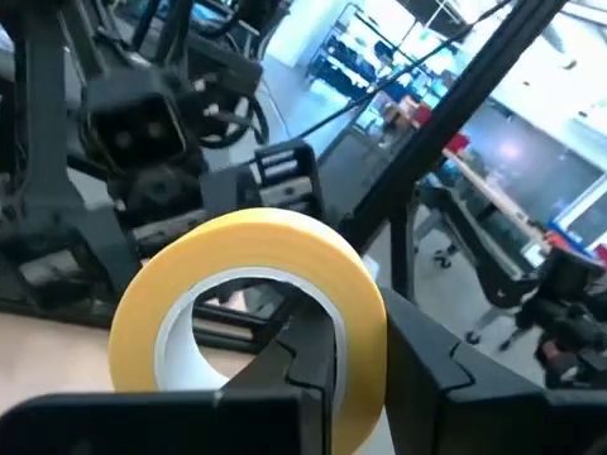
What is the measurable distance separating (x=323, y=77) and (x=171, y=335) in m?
5.132

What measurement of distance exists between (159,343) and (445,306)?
3.525 meters

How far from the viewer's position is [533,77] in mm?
4616

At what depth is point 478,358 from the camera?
67 millimetres

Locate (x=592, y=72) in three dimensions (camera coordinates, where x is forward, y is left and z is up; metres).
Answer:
(4.315, -3.118, 1.672)

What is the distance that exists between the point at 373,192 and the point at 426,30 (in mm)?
4770

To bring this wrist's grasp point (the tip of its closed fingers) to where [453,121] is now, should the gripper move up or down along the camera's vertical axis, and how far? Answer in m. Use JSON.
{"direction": "up", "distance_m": 0.149}

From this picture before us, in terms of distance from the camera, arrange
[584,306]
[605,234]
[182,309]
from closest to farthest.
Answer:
[182,309] → [584,306] → [605,234]

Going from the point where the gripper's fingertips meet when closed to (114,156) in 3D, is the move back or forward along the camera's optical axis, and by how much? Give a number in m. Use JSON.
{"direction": "forward", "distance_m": 0.126}

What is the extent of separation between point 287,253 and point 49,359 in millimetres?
519

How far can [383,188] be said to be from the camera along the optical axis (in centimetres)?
54.0

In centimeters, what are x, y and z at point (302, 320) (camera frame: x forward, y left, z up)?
(8.5, 0.0, -1.9)

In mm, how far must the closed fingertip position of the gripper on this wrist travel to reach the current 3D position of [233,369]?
569

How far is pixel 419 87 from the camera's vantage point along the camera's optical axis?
459.0 centimetres

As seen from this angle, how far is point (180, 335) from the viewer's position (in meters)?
0.098

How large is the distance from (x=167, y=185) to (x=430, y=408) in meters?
0.212

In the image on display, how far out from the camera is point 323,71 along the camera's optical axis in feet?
15.992

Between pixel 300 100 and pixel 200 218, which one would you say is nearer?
pixel 200 218

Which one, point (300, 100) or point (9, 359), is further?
point (300, 100)

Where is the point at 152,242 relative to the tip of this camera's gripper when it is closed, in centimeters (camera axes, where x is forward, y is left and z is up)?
(13.5, 10.2, 1.2)

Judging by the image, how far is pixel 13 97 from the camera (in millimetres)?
674

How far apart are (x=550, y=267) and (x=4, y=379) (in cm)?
68.1

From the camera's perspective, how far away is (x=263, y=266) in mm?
86

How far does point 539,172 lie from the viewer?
4.599 meters

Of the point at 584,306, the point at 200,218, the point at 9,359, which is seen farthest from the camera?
the point at 584,306

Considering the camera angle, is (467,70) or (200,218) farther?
(467,70)

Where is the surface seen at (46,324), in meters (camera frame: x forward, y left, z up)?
(0.515, 0.322, -0.121)
